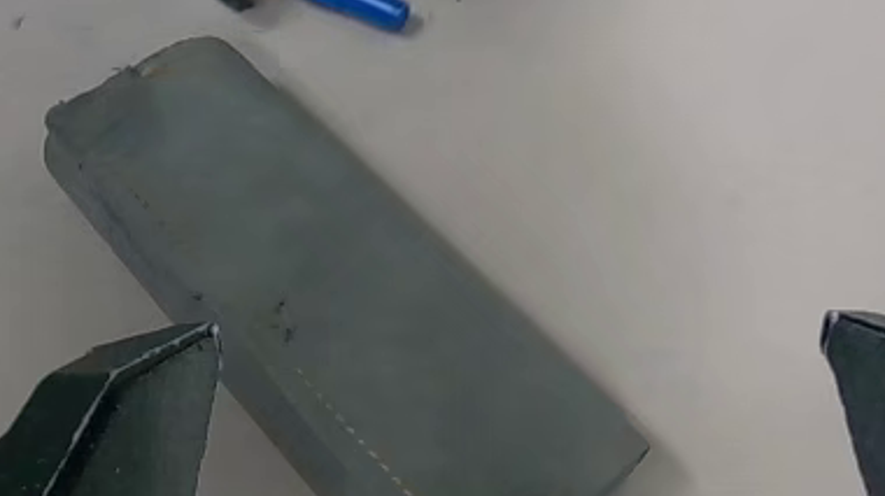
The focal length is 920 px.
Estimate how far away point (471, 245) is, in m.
0.226
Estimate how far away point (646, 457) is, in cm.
20.0
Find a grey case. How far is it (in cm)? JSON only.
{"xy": [432, 415], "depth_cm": 18.3}
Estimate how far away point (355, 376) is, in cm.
18.8
